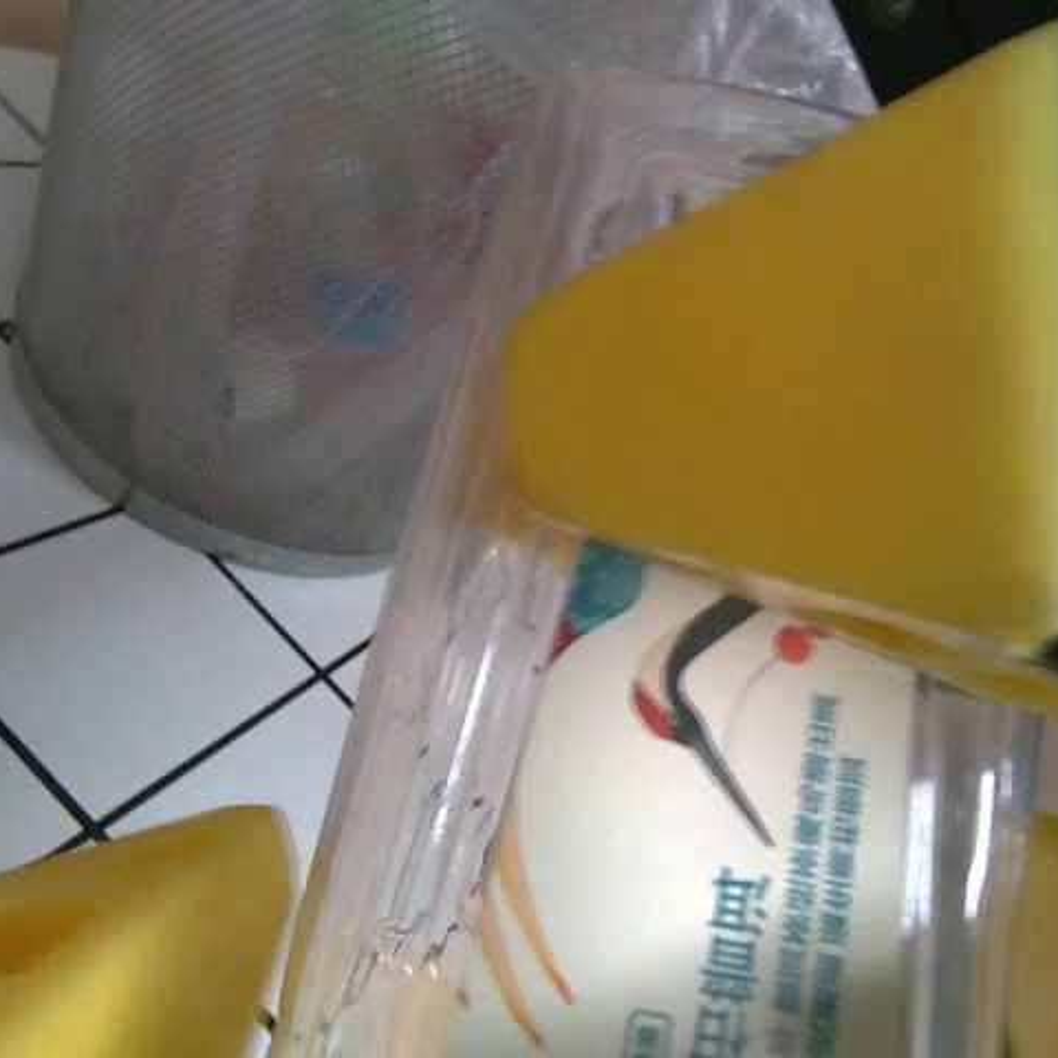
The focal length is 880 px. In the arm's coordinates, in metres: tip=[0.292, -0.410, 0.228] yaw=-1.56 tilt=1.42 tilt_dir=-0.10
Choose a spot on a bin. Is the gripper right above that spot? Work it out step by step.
Bin: at (184, 265)
Going straight down, the gripper lands at: (632, 851)
Offset right in the image: about -0.104 m
Offset up in the image: about 0.203 m
Image right, in the arm's axes = (cos(yaw), sin(yaw)) = (cos(-1.56), sin(-1.56)) = (0.011, -1.000)
Image up, in the arm's axes = (-sin(yaw), cos(yaw)) = (1.000, 0.011)
Move = offset right * image right + offset up * image up = -0.104 * (0.011, -1.000) + 0.203 * (1.000, 0.011) = (0.202, 0.106) m
Target = tip + move = (0.292, -0.410) + (0.202, 0.106) = (0.494, -0.304) m
Length of the move = sqrt(0.202^2 + 0.106^2) = 0.228 m
Lined up (within 0.02 m)? 0.228 >= 0.02, so no
